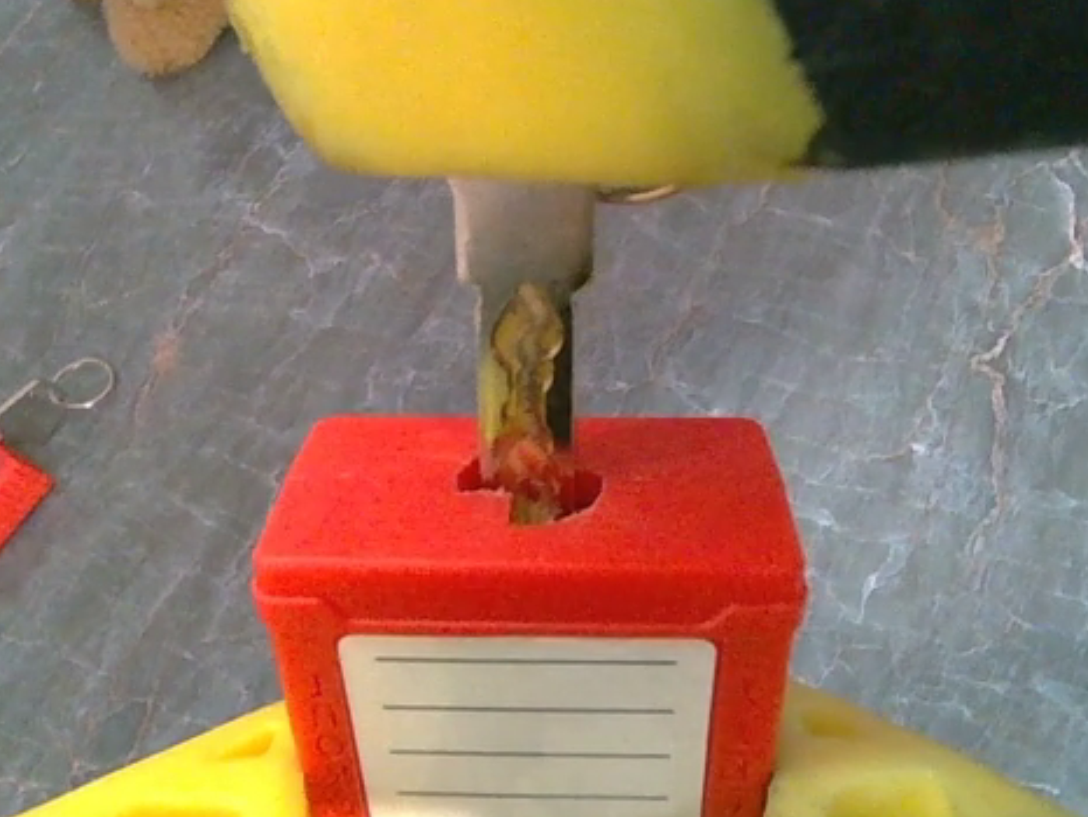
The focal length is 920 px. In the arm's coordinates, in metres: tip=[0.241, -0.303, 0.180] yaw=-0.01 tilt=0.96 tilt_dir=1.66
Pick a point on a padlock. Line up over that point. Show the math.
Padlock: pixel (528, 657)
Going straight down, the gripper lands at: (546, 741)
Error right in the image: about 0.004 m
Error up in the image: about 0.001 m
Image right, in the arm's axes = (cos(yaw), sin(yaw)) = (cos(-0.01), sin(-0.01)) = (1.000, -0.010)
Image up, in the arm's axes = (-sin(yaw), cos(yaw)) = (0.010, 1.000)
Move = error right * image right + error up * image up = 0.004 * (1.000, -0.010) + 0.001 * (0.010, 1.000) = (0.004, 0.001) m
Target = tip + move = (0.241, -0.303) + (0.004, 0.001) = (0.245, -0.302) m
Distance to move = sqrt(0.004^2 + 0.001^2) = 0.004 m
Lined up already (within 0.02 m)? 0.004 < 0.02, so yes
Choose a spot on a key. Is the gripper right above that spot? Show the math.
Key: pixel (528, 341)
Going straight down, the gripper lands at: (546, 741)
Error right in the image: about 0.006 m
Error up in the image: about 0.021 m
Image right, in the arm's axes = (cos(yaw), sin(yaw)) = (cos(-0.01), sin(-0.01)) = (1.000, -0.010)
Image up, in the arm's axes = (-sin(yaw), cos(yaw)) = (0.010, 1.000)
Move = error right * image right + error up * image up = 0.006 * (1.000, -0.010) + 0.021 * (0.010, 1.000) = (0.006, 0.021) m
Target = tip + move = (0.241, -0.303) + (0.006, 0.021) = (0.247, -0.282) m
Distance to move = sqrt(0.006^2 + 0.021^2) = 0.022 m
Lined up (within 0.02 m)? 0.022 >= 0.02, so no
